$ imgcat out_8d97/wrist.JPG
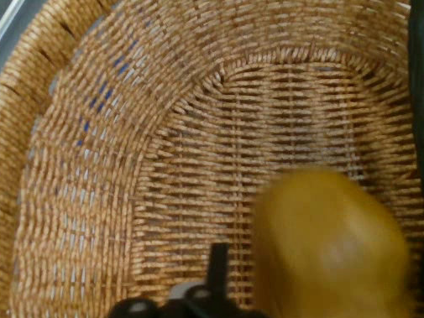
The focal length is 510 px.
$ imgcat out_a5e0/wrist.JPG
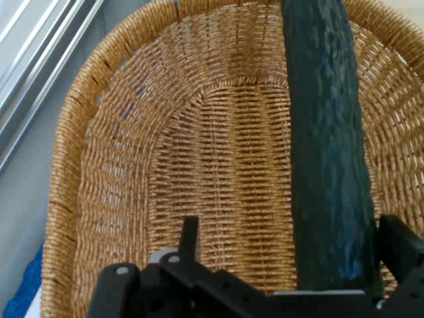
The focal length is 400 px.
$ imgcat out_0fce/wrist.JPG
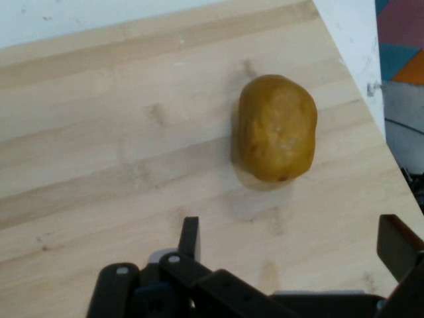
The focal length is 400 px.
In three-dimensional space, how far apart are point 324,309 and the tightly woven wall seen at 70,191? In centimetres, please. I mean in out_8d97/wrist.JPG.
12.2 centimetres
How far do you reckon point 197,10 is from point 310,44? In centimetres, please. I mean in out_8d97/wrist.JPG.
6.2 centimetres
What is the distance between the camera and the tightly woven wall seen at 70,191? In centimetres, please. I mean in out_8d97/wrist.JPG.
23.1 centimetres
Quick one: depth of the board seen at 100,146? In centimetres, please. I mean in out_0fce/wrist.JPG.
34.1 centimetres
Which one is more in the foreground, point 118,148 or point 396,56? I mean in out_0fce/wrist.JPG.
Point 118,148
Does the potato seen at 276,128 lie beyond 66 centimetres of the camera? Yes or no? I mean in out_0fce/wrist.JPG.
No
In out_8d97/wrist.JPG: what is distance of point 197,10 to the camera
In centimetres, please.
25.3 centimetres
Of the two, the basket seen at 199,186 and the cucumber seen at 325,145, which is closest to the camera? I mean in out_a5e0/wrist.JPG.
The cucumber
